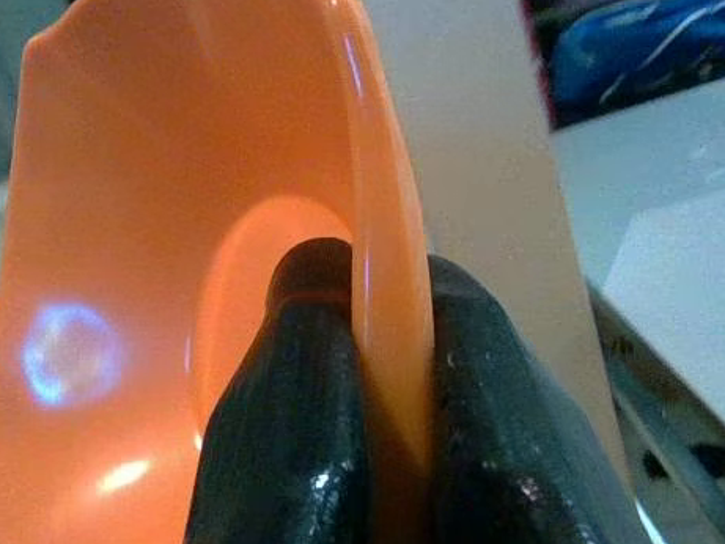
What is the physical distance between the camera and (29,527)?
0.182 meters

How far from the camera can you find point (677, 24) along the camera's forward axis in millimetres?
955

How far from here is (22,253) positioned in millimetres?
184

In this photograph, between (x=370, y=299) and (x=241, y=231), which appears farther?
(x=241, y=231)

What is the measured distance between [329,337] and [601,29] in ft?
3.534

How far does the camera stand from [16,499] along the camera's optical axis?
18.5cm

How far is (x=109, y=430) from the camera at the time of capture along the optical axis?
19.0cm

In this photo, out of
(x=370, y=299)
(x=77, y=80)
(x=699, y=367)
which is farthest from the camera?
(x=699, y=367)

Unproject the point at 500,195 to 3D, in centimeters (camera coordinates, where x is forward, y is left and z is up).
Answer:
(42.4, -9.1, 5.1)

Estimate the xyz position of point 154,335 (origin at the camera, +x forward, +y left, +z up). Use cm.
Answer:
(19.1, 6.3, -1.9)

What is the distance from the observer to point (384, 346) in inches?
2.57

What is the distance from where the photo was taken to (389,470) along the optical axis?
0.209 feet

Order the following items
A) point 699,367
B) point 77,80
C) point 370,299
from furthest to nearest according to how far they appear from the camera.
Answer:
1. point 699,367
2. point 77,80
3. point 370,299

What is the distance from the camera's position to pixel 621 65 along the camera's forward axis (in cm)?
100.5

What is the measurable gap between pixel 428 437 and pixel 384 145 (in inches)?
1.21

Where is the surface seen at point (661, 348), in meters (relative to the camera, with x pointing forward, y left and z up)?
(0.405, -0.182, -0.046)

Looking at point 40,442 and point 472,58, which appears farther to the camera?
point 472,58

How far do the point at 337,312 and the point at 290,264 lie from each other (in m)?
0.011

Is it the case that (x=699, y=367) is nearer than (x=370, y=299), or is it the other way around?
(x=370, y=299)

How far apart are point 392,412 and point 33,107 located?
5.81 inches

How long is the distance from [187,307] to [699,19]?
1.008 m

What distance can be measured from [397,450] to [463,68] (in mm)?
361

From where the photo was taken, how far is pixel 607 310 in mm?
467
